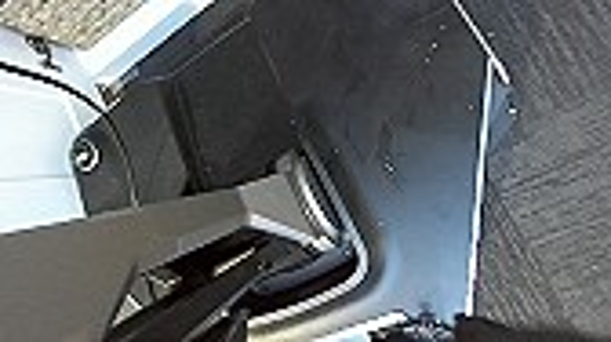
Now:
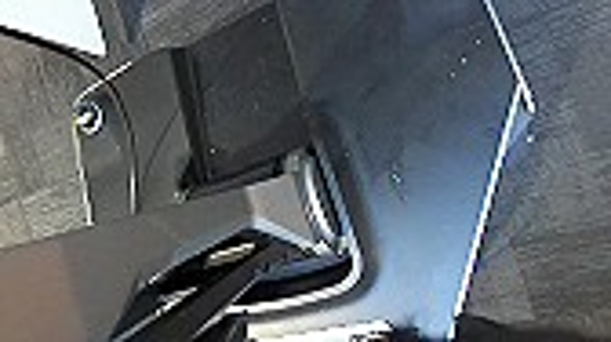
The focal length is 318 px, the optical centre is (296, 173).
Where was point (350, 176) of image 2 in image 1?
[343, 171]
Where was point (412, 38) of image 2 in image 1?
[382, 32]
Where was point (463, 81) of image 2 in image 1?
[437, 65]
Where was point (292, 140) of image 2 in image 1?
[283, 145]
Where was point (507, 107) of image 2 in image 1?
[482, 81]
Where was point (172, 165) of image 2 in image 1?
[170, 189]
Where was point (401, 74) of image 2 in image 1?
[378, 67]
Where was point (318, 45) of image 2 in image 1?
[295, 53]
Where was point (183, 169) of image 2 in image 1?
[180, 190]
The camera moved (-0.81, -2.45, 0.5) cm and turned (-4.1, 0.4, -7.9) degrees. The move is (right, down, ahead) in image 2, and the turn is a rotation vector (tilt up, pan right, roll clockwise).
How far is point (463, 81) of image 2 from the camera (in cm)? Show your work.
Same point in image 1: (437, 65)
Lens distortion: small
With the camera's turn undone = (437, 65) rotated by (4.1, -0.4, 7.9) degrees = (453, 60)
Shift in y = 60 − 81 = -21 px
Pixels from centre = 60 − 173 = -113 px
Depth = (focal length × move down − pixels from centre × move ahead) / shift = (318 × (-2.45) − (-113) × 0.5) / (-21) = (-779.1 − (-56.5)) / (-21) = -722.6 / (-21) = 34.4 cm
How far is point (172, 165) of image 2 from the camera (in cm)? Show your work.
Same point in image 1: (170, 189)
Lens distortion: small
With the camera's turn undone = (170, 189) rotated by (4.1, -0.4, 7.9) degrees = (168, 149)
Shift in y = 149 − 165 = -16 px
Pixels from centre = 149 − 173 = -24 px
Depth = (focal length × move down − pixels from centre × move ahead) / shift = (318 × (-2.45) − (-24) × 0.5) / (-16) = (-779.1 − (-12)) / (-16) = -767.1 / (-16) = 47.9 cm
